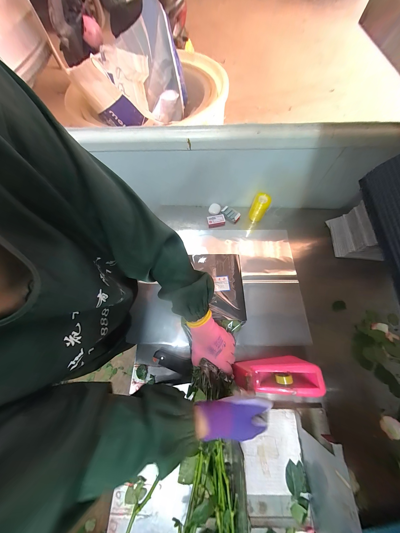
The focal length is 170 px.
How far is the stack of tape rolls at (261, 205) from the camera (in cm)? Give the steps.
Edge pixels: (265, 193), (252, 222)
Actual size ≈ 12.3 cm
Size in pixels = sqrt((265 - 252)^2 + (222 - 193)^2) = 32 px
Depth = focal length * actual size / size in pixels = 170 * 12.3 / 32 = 65.3 cm
